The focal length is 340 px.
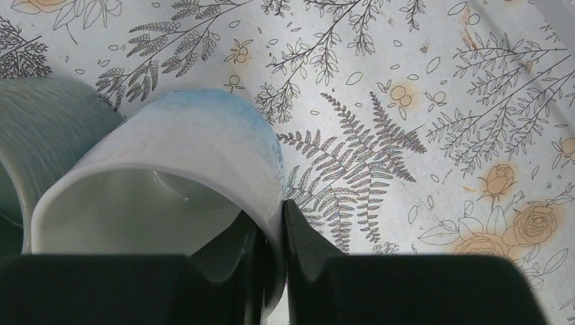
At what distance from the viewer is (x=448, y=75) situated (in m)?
0.194

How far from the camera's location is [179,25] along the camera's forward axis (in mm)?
186

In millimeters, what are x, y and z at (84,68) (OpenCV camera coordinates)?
(-117, -54, 191)

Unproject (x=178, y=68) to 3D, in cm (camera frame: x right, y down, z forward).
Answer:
(-6.3, -5.4, 19.2)

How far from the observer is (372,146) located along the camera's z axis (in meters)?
0.203

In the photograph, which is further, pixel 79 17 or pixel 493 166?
pixel 493 166

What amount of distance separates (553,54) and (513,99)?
0.102 ft

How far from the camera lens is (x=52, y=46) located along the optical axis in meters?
0.188

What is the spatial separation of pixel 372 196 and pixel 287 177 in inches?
2.10

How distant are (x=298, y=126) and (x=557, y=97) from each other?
0.494 ft

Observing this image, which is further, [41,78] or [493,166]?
[493,166]

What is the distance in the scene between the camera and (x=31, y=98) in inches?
5.67

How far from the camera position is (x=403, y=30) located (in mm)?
189

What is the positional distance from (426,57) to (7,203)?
0.265 metres

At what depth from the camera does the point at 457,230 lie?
0.709 ft

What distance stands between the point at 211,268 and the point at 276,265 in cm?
4.9

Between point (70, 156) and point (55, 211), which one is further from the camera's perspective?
point (70, 156)

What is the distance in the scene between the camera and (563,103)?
0.652 feet

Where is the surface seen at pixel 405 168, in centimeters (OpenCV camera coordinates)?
(7.1, 0.4, 20.7)

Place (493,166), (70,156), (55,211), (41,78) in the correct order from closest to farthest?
(55,211), (70,156), (41,78), (493,166)

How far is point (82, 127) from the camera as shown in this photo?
0.530ft

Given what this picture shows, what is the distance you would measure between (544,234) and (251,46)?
0.217m

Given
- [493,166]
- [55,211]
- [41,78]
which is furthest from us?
[493,166]
